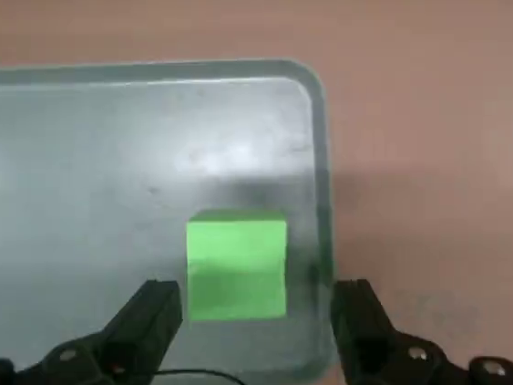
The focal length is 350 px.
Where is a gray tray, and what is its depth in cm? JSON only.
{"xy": [106, 155], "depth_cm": 27.0}
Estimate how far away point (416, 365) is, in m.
0.087
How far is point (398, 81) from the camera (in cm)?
28.2
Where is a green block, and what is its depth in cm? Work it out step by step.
Location: (237, 248)
Edge pixels: (188, 265), (284, 265)
Apparent span = 284 - 188 = 96 px
Actual span ≈ 5.9 cm
Depth = focal length × actual span / apparent span = 350 × 5.9 / 96 = 21.5 cm
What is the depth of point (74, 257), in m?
0.271
